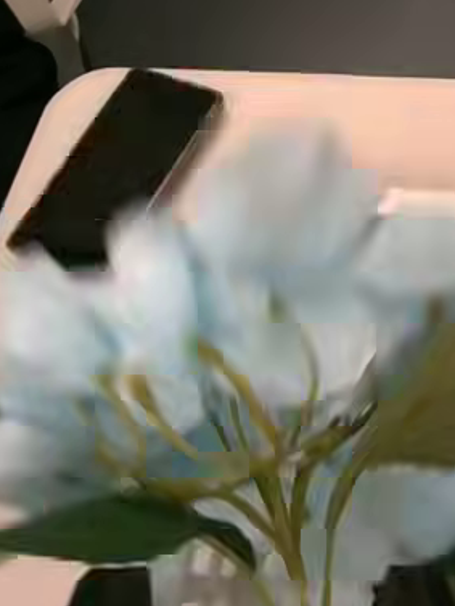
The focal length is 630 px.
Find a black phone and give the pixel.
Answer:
(114, 161)

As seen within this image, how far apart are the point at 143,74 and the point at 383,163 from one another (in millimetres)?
188

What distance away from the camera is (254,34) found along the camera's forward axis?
1.46 meters

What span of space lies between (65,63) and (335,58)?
77.4 cm

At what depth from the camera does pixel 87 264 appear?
1.334ft

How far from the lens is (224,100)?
44.6 cm

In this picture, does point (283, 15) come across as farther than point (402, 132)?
Yes

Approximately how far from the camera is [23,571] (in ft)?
1.16

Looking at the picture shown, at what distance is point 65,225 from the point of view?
421mm

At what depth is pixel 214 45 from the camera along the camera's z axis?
147.2 cm

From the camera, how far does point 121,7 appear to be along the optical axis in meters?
1.60

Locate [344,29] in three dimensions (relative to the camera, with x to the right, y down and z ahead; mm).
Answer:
(269, -628, 1400)

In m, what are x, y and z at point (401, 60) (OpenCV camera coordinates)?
(0.380, -0.534, 1.335)

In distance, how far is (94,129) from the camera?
44.8cm

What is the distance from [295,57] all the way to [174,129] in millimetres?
1082
